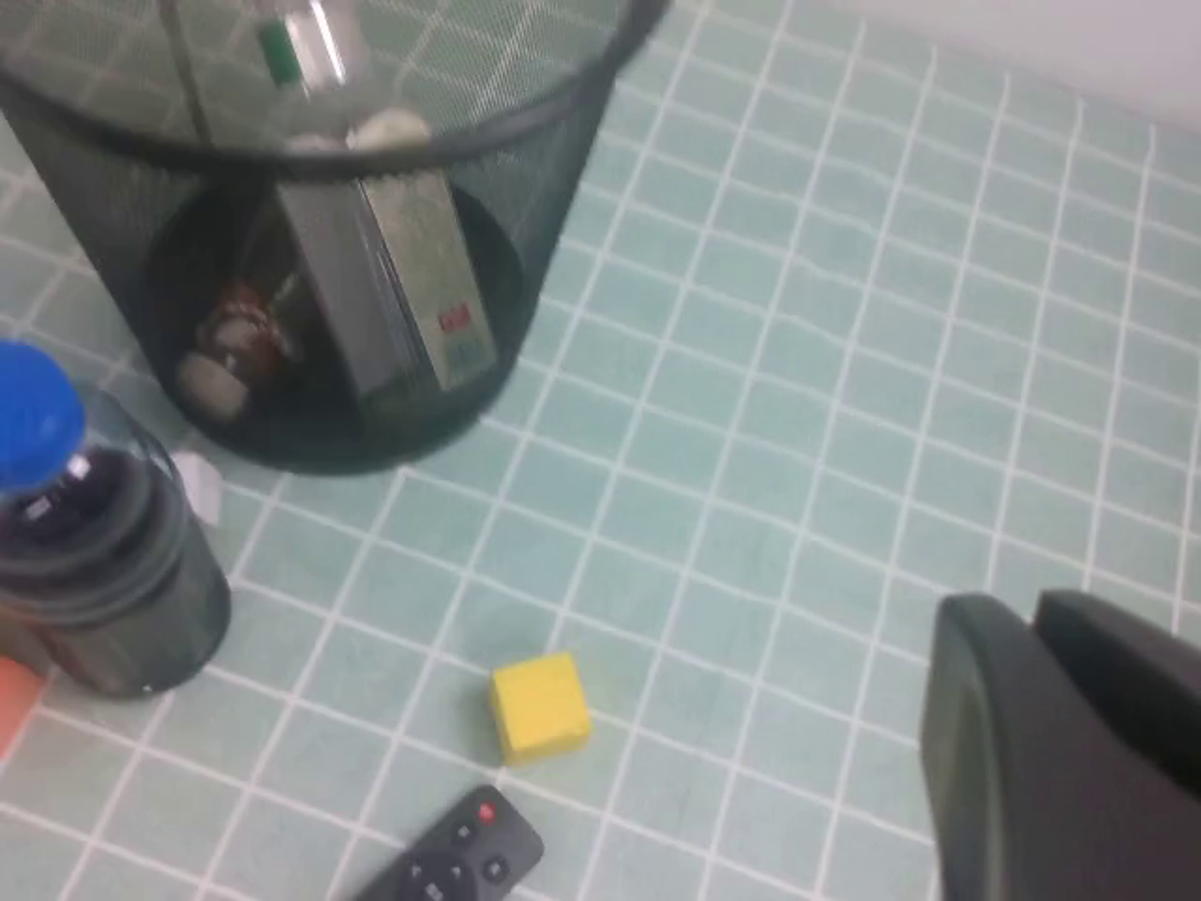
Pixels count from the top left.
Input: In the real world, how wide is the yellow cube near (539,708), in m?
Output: 0.038 meters.
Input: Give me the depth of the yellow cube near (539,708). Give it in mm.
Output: 487 millimeters.
